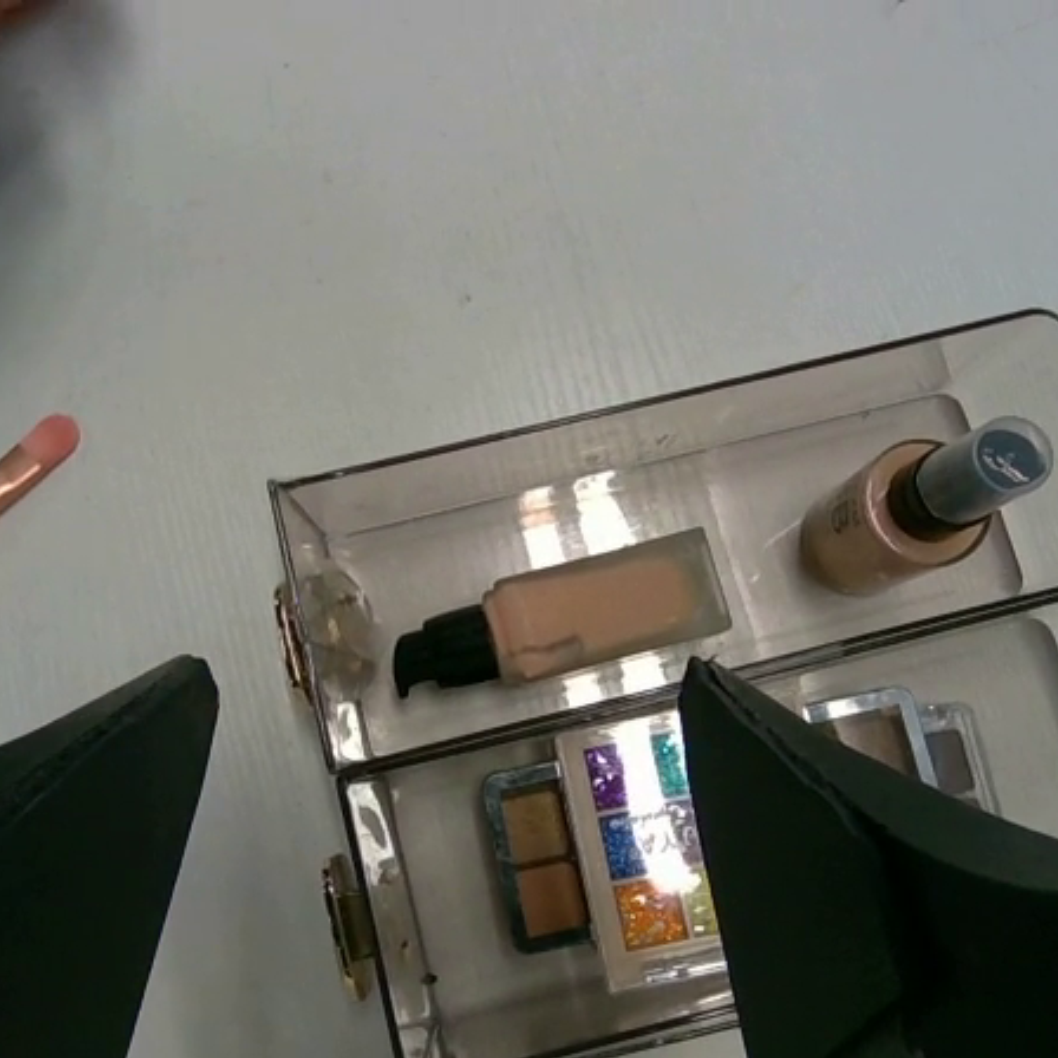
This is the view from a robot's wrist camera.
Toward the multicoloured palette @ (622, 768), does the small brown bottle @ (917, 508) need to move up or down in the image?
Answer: down
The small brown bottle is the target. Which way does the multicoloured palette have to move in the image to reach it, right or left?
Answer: right
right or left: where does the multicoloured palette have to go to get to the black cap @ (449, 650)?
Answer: left
